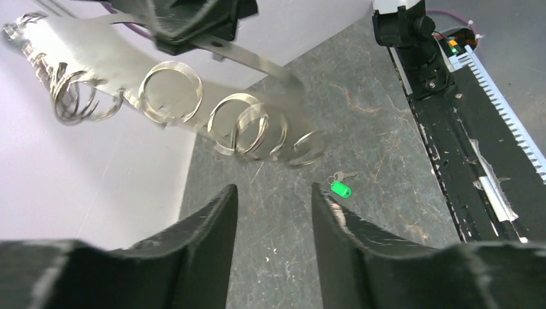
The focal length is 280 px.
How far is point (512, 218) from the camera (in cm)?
36.6
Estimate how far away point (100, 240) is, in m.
0.687
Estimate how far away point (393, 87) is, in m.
0.591
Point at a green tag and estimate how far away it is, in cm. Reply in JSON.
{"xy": [340, 188], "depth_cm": 54.9}
